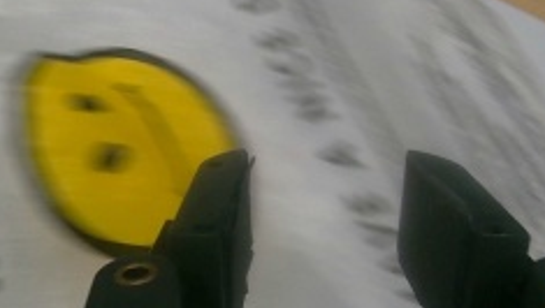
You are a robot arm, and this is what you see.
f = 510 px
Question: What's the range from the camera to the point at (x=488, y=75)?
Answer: 27.3 cm

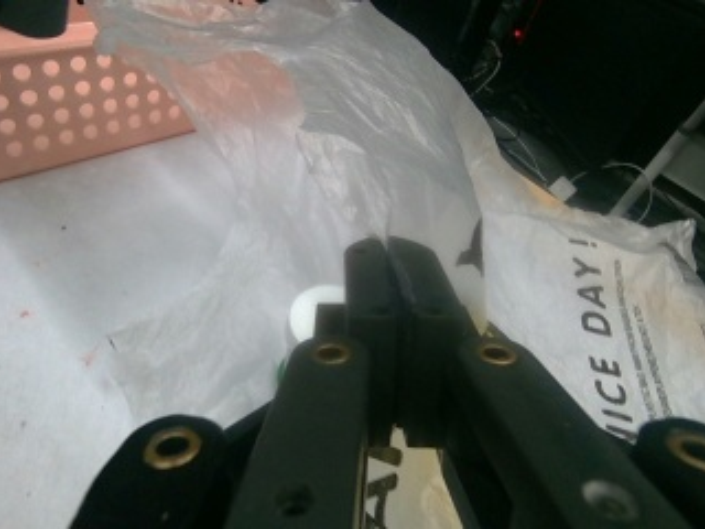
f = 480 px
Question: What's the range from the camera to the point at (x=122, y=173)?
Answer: 32.1 cm

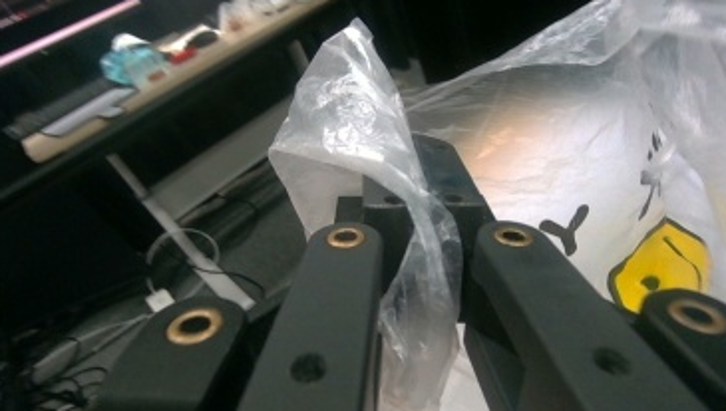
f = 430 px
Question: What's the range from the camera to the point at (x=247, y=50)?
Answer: 99.9 cm

